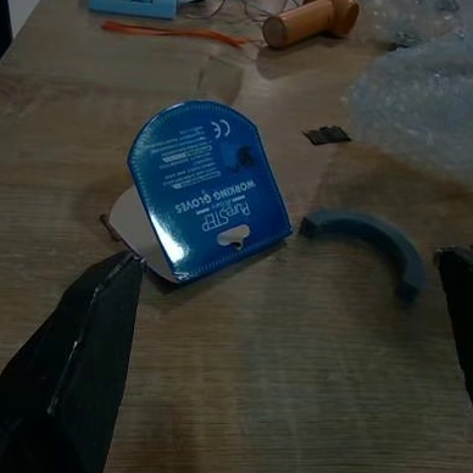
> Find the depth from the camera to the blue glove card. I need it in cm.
23.5
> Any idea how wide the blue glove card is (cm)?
8.5
